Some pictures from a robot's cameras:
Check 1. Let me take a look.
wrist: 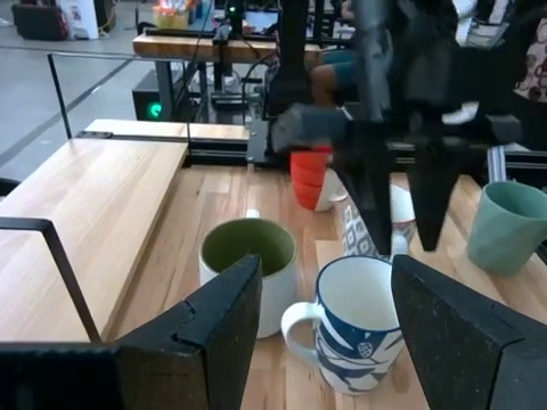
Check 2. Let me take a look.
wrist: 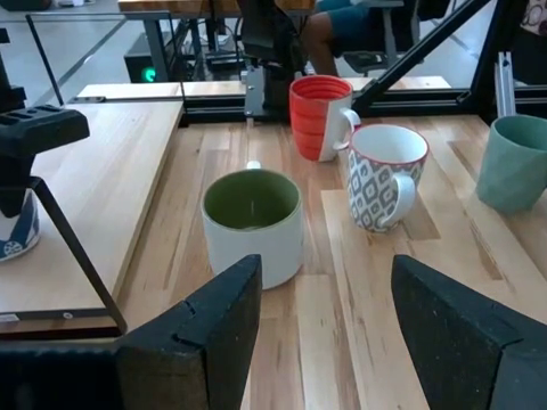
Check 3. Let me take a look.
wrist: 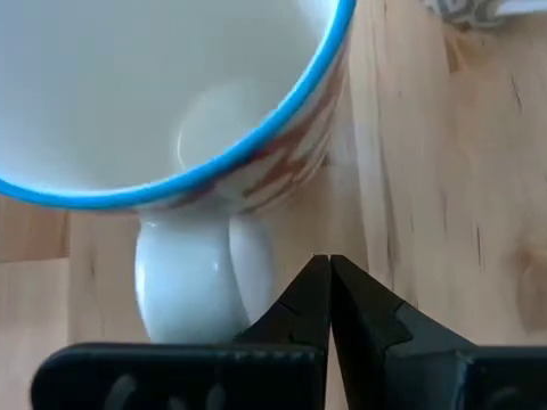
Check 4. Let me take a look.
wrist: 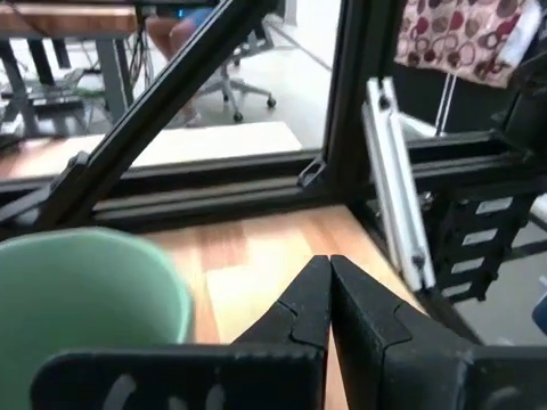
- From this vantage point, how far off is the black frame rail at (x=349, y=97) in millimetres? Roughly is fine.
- around 272 millimeters
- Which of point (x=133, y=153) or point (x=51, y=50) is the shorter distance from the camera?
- point (x=133, y=153)
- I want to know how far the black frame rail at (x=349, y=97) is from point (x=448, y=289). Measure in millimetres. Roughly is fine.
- around 284 millimeters
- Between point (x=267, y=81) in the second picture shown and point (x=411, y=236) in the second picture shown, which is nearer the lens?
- point (x=411, y=236) in the second picture shown
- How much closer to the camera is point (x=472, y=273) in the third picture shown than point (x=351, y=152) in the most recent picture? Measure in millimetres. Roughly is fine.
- 151 millimeters
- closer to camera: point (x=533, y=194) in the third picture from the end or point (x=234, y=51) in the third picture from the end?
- point (x=533, y=194) in the third picture from the end
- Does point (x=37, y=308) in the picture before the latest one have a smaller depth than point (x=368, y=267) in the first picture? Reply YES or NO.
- YES
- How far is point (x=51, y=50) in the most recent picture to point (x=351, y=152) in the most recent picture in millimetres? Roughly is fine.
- around 3071 millimeters
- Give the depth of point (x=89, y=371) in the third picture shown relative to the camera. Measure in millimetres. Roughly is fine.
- around 35 millimeters
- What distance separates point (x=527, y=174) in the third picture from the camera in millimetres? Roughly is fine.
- around 146 millimeters
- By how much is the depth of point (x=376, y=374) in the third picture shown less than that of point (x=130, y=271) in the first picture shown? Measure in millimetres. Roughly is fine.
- 332 millimeters
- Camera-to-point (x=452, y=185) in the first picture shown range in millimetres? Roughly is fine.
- around 259 millimeters
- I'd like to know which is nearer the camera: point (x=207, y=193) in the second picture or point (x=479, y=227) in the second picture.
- point (x=207, y=193) in the second picture
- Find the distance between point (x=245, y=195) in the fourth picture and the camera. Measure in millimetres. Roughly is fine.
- around 305 millimeters
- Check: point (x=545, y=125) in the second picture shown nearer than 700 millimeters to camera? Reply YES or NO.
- YES
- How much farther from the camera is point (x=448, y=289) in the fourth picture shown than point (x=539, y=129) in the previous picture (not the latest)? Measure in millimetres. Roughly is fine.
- 278 millimeters
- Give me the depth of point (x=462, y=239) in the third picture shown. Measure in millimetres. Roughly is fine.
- around 146 millimeters
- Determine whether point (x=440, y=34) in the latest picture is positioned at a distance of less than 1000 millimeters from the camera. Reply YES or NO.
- NO
